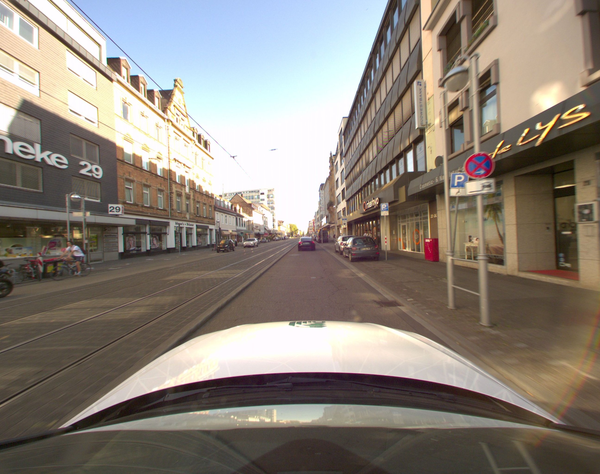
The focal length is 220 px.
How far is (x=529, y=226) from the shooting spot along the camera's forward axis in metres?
6.76

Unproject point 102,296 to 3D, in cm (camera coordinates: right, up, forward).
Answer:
(-564, -167, 628)

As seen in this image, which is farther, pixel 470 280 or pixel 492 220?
pixel 492 220

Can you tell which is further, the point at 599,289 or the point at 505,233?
the point at 505,233

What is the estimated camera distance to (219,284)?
292 inches

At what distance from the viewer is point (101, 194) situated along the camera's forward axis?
60.6 ft

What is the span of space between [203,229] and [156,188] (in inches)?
478

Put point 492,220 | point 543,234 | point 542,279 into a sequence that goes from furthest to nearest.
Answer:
point 492,220 → point 543,234 → point 542,279

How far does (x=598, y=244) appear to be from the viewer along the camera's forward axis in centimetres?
484

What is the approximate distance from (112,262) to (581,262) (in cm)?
2589

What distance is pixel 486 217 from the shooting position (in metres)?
8.50

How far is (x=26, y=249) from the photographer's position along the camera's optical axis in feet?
44.8

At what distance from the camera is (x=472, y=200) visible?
9.18 m

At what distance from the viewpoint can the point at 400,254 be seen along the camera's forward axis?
1523cm

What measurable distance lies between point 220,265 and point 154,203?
59.7 feet

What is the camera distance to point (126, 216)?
2099cm

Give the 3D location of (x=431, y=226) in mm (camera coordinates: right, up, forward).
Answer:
(6488, 448, 11434)

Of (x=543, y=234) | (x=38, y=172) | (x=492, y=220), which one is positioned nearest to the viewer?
(x=543, y=234)

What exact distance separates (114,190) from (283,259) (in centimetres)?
1671

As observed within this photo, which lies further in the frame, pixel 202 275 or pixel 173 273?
pixel 173 273

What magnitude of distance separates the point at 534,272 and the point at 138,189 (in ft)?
95.0

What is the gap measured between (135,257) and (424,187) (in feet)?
83.0

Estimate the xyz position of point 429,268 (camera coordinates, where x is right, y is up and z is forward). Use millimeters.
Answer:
(5105, -1308, 9123)
